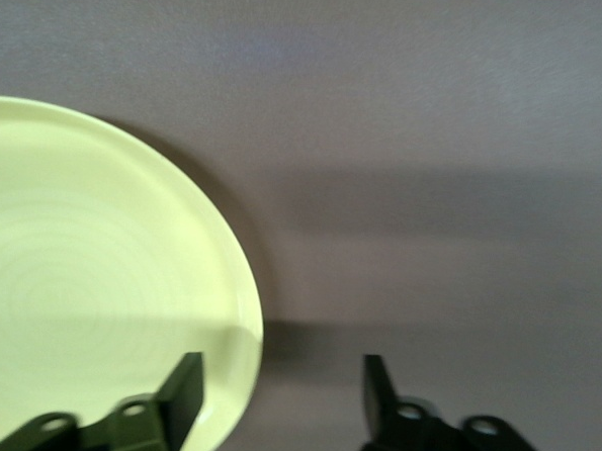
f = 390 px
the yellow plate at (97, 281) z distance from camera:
17cm
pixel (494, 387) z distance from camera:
20cm
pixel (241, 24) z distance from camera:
15cm
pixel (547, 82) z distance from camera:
16cm
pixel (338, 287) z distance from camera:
18cm
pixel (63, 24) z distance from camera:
15cm
